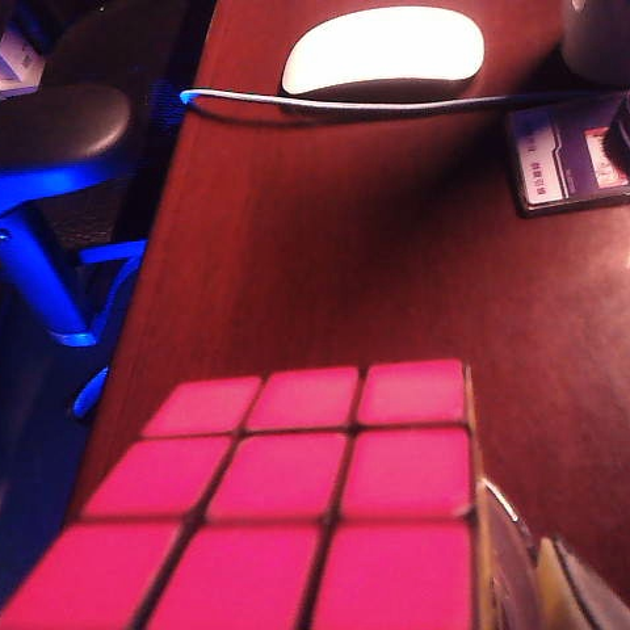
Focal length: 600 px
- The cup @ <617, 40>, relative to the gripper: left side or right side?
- Right.
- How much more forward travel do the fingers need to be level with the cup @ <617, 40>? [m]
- 0.252 metres.
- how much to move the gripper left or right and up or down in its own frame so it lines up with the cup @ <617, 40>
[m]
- 0.113 metres to the right / 0.043 metres up.
